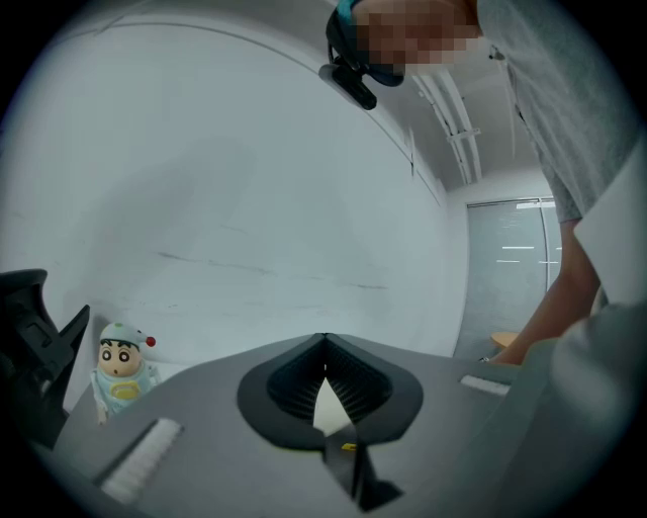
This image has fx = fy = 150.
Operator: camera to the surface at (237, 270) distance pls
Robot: about 0.409m
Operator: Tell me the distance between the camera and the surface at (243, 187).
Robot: about 0.399m
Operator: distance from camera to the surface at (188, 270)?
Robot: about 0.329m
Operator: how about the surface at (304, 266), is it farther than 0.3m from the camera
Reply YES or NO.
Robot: YES
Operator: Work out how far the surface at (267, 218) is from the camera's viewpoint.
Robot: about 0.452m
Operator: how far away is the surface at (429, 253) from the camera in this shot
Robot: about 1.296m
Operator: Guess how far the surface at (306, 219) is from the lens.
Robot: about 0.536m
